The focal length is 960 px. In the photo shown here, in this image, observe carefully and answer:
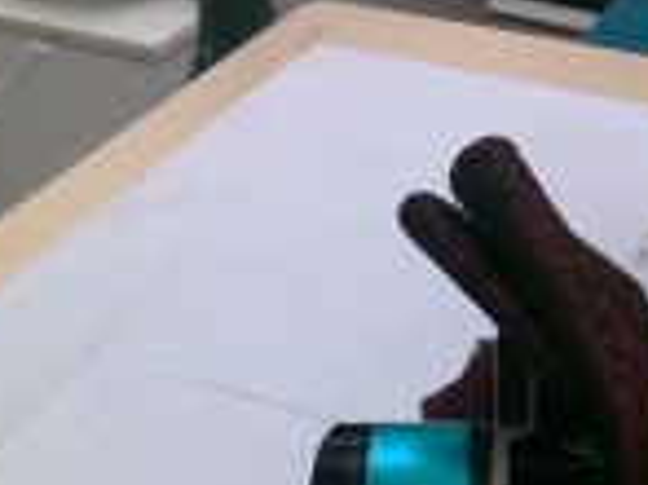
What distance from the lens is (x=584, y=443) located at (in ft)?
0.278

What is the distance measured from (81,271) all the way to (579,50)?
39.8 centimetres

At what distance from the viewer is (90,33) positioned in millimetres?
2271

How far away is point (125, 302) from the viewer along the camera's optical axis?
49.0cm

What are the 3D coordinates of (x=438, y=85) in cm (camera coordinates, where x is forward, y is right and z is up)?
(65.0, 7.9, 10.4)

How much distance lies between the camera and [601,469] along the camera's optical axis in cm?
8.1

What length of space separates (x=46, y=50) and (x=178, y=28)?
0.290 metres

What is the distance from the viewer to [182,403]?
0.429m

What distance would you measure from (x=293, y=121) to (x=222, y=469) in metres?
0.284

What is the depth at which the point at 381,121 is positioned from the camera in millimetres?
616

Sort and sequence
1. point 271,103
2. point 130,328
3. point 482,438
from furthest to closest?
point 271,103 > point 130,328 > point 482,438

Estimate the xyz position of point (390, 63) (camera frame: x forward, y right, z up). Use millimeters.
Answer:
(679, 49, 122)

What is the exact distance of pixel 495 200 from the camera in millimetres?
89

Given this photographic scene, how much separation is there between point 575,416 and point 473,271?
0.017m

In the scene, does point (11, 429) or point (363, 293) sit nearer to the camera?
point (11, 429)

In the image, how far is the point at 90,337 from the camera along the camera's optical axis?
1.549 feet

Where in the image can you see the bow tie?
(619, 412)
